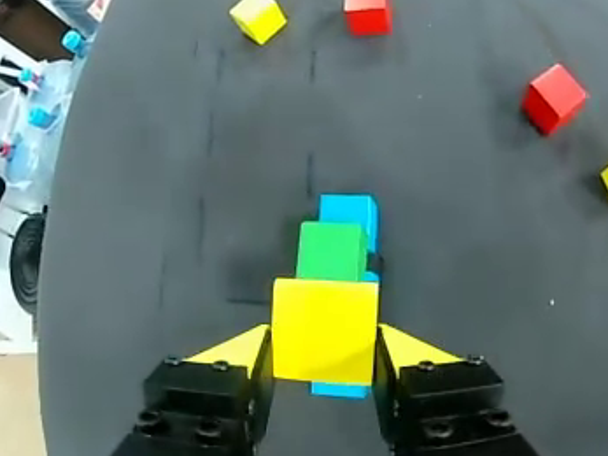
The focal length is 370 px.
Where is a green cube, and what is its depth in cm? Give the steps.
Pixel: (330, 248)
Edge pixels: (298, 249), (366, 254)
Size in pixels = sqrt((366 - 298)^2 + (254 - 249)^2) = 68 px
Physical size: about 3.3 cm
Distance = focal length * physical size / size in pixels = 370 * 3.3 / 68 = 18.0 cm
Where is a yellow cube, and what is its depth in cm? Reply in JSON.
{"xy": [323, 327], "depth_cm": 10.1}
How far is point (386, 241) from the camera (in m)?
0.23
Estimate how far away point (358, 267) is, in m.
0.17
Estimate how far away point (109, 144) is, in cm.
31.6
